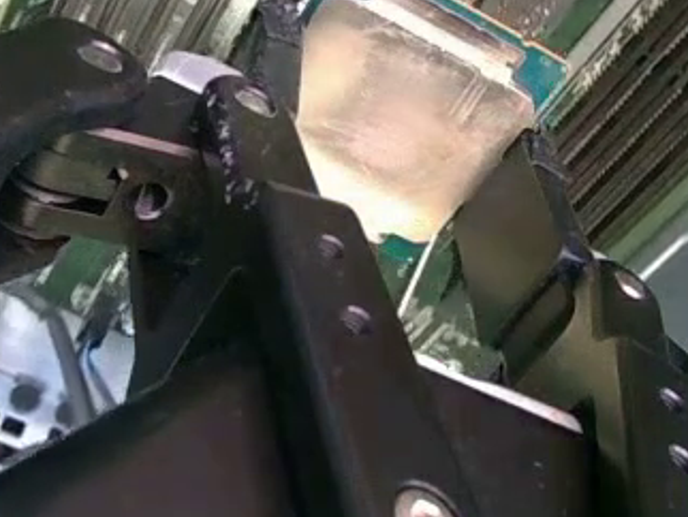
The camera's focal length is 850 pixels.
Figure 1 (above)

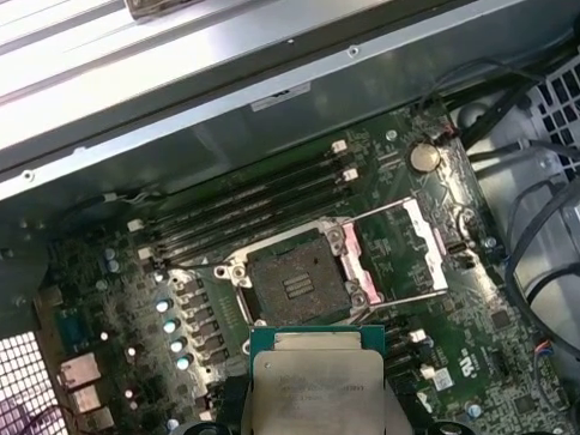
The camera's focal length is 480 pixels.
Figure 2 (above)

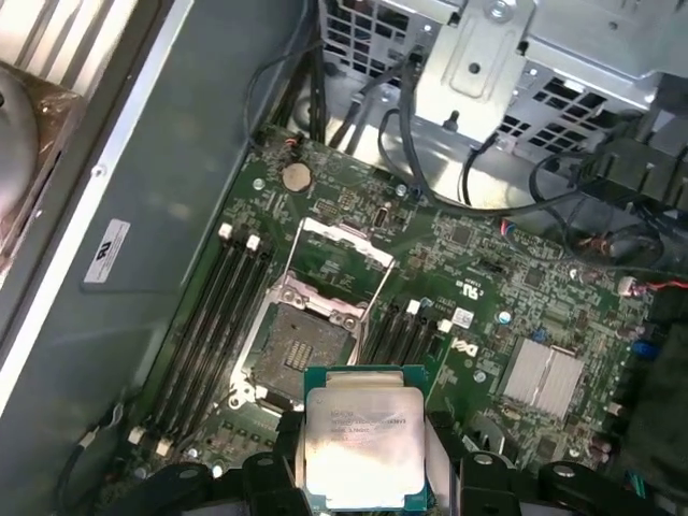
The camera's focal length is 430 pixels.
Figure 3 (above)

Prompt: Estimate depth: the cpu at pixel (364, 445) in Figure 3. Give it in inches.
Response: 6.0

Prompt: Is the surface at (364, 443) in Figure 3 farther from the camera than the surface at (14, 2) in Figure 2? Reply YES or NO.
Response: NO.

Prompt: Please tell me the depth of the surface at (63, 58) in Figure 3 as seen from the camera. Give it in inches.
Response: 13.0

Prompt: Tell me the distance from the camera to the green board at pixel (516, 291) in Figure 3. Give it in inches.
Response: 11.7

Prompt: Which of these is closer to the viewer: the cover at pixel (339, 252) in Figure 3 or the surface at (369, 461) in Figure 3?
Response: surface at (369, 461) in Figure 3

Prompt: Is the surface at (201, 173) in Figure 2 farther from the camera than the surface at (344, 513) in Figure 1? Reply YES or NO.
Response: YES.

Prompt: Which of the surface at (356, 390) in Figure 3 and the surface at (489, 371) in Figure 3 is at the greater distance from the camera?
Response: surface at (489, 371) in Figure 3

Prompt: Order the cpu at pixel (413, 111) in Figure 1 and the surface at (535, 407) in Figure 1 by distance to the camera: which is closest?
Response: surface at (535, 407) in Figure 1

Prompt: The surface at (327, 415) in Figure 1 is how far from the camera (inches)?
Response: 2.7

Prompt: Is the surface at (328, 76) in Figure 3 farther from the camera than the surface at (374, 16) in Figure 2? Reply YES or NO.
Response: YES.

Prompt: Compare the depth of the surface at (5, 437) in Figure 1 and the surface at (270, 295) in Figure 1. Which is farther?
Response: surface at (5, 437) in Figure 1

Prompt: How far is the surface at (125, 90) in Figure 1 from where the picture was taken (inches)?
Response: 4.0

